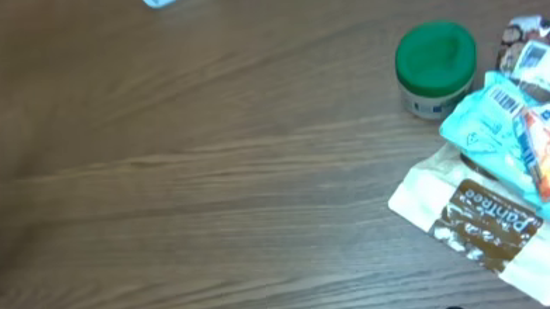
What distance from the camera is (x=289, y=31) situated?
1.856ft

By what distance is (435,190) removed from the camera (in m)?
0.45

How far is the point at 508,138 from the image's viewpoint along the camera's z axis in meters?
0.40

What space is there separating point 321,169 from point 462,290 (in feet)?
0.57

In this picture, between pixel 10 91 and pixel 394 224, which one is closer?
pixel 394 224

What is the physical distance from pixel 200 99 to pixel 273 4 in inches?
5.93

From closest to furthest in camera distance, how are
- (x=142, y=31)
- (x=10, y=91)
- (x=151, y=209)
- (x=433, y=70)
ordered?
(x=433, y=70)
(x=151, y=209)
(x=142, y=31)
(x=10, y=91)

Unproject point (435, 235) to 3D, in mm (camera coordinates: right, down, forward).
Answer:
(148, 76, 449)

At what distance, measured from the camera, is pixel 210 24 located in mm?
608

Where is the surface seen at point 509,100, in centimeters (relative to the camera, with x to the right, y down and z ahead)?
(19.5, -4.5, 41.1)

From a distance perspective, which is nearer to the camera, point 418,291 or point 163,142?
point 418,291

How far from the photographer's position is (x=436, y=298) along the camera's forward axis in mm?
437

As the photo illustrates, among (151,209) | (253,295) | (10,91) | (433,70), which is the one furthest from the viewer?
(10,91)

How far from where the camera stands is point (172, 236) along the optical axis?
0.54 meters

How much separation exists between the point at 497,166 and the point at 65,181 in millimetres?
528

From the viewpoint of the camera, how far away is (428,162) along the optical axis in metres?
0.47

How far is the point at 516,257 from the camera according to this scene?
1.376ft

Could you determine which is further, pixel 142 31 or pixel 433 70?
pixel 142 31

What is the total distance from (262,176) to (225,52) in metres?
0.18

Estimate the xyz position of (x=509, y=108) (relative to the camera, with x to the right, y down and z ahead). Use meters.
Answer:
(0.194, -0.038, 0.409)

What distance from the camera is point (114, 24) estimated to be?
0.67 metres

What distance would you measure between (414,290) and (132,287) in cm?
31.9

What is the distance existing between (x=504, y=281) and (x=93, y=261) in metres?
0.46
